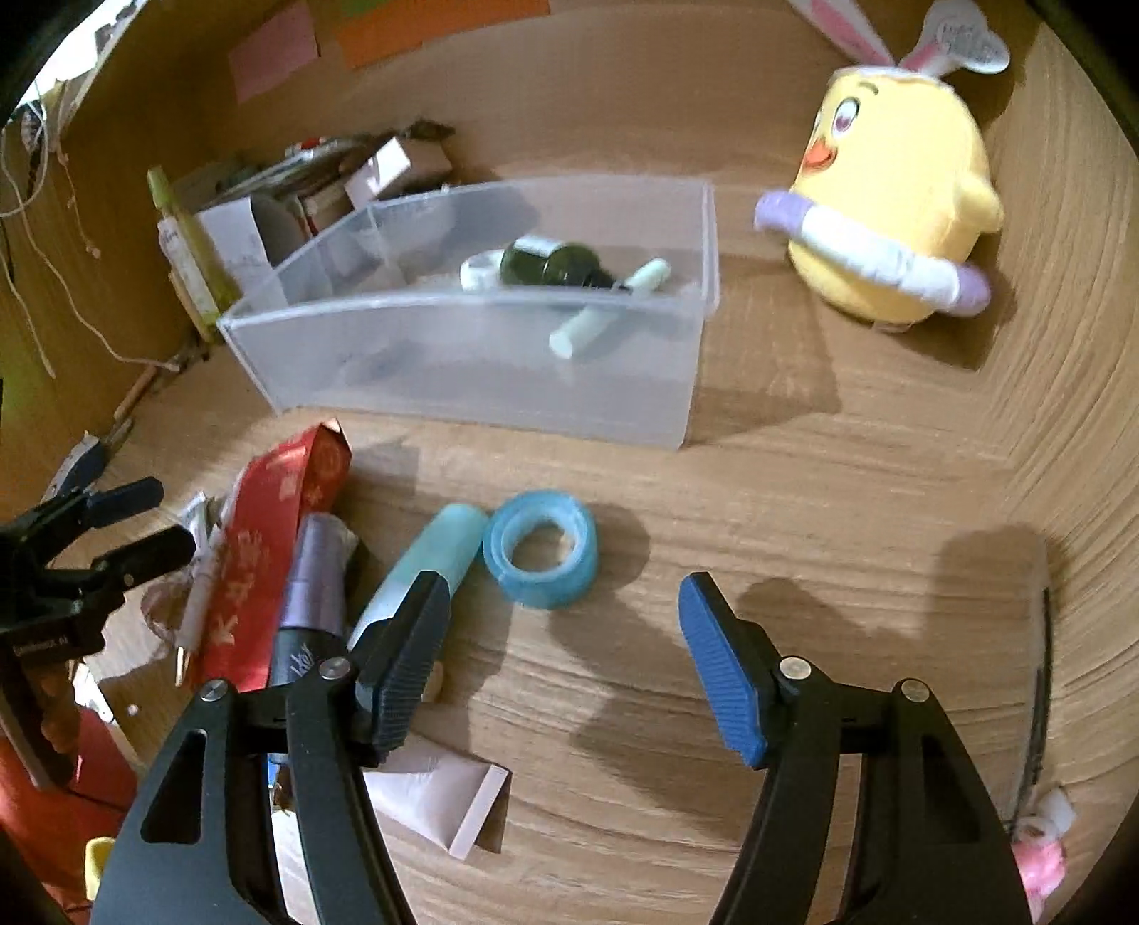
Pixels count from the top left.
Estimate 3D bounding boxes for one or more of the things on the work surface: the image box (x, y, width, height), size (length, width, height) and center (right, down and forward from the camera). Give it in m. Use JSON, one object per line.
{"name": "blue tape roll", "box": [483, 491, 116, 118], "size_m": [0.037, 0.037, 0.018], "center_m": [-0.009, 0.032, 0.150]}

